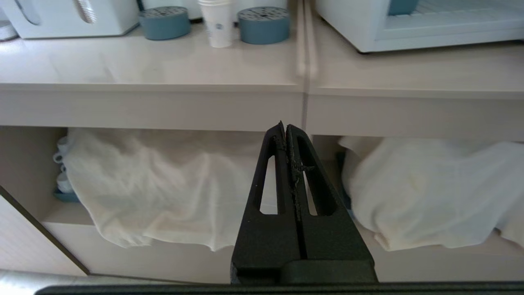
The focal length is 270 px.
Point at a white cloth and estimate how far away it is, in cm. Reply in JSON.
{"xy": [161, 180], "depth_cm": 77.6}
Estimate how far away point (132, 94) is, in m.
0.481
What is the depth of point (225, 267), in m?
0.909
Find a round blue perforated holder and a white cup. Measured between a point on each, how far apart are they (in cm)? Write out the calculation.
Round blue perforated holder: pixel (264, 21), depth ≈ 55.5 cm
White cup: pixel (64, 185), depth ≈ 86.8 cm
Gap across the image ≈ 76.3 cm
Depth gap = 86.8 − 55.5 = 31.3 cm
Straight-line distance = √(gap across the image² + depth gap²) = √(76.3² + 31.3²) = 82.5 cm
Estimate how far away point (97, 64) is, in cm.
54.0
